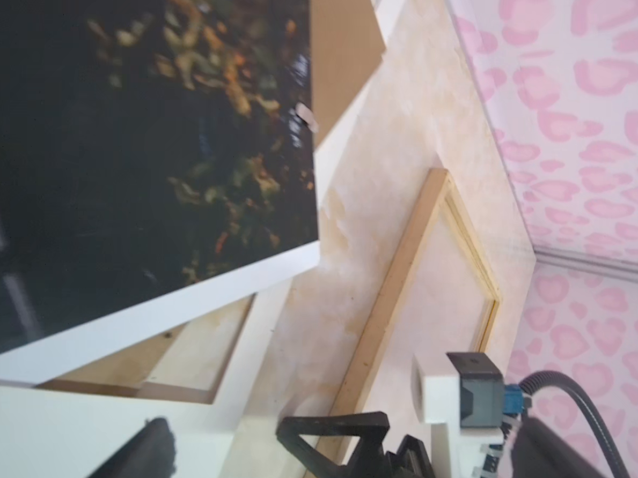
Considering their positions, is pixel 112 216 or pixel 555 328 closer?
pixel 112 216

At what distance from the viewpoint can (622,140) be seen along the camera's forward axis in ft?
1.464

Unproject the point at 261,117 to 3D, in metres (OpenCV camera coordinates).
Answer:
(-0.032, -0.064, 0.205)

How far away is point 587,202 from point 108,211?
28.41 inches

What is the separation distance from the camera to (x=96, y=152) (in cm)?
15.1

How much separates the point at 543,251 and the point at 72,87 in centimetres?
94.6

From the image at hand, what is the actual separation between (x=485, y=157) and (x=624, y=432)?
2.084 ft

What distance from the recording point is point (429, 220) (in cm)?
34.3

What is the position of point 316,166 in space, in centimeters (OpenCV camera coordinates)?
(-0.1, -4.6, 24.6)

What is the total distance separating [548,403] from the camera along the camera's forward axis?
2.533 ft

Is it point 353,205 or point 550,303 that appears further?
point 550,303

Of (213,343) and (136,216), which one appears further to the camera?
(213,343)

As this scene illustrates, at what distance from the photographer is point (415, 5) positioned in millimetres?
300

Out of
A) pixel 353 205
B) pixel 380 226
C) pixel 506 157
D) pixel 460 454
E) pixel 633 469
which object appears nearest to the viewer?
pixel 460 454

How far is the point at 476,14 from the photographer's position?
37.5 cm

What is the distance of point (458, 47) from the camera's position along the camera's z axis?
36.9cm

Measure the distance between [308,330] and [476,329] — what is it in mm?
399

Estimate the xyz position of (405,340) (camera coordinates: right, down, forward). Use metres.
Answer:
(0.096, 0.104, 0.392)

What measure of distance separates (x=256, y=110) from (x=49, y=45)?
0.092m

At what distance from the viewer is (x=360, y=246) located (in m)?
0.302

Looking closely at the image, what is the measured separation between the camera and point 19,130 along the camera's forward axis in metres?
0.133

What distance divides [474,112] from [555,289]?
2.010ft

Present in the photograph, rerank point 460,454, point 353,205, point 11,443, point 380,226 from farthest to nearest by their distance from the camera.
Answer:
1. point 380,226
2. point 353,205
3. point 460,454
4. point 11,443
